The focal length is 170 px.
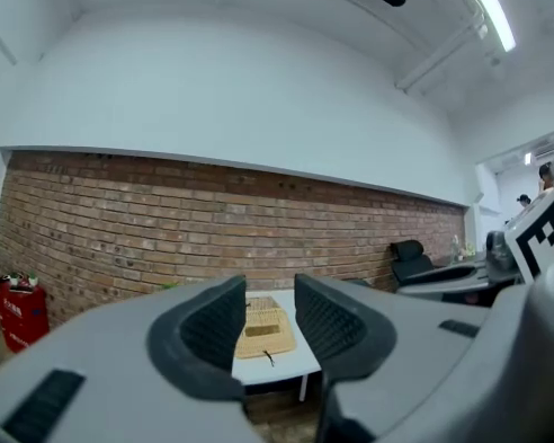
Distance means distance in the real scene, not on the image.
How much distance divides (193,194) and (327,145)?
0.84 meters

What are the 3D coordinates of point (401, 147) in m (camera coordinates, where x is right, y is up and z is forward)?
(1.122, 0.621, 1.237)

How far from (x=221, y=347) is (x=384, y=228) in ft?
4.92

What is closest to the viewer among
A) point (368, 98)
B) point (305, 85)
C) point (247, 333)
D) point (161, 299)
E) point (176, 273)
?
point (161, 299)

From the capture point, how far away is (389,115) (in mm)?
1218

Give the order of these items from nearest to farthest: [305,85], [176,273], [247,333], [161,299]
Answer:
[161,299] → [247,333] → [176,273] → [305,85]

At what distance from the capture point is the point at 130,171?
0.73 metres

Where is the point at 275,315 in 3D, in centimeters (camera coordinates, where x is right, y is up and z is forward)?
(-0.3, -28.1, 49.1)

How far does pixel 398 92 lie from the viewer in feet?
4.42

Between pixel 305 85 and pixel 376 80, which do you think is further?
pixel 376 80

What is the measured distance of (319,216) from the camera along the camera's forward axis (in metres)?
1.09

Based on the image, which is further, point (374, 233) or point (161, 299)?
point (374, 233)

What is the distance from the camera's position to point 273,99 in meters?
0.86

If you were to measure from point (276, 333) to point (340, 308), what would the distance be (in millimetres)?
476

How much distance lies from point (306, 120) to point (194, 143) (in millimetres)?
683

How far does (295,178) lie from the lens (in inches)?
41.49

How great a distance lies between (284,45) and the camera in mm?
907

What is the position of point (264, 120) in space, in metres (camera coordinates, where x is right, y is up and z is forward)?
(-0.070, 0.568, 0.845)

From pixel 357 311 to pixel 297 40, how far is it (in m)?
1.79

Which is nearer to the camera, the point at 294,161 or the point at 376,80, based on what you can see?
the point at 294,161

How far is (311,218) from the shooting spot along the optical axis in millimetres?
1069

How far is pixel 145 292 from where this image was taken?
0.73m

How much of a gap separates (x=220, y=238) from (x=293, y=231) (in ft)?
1.39
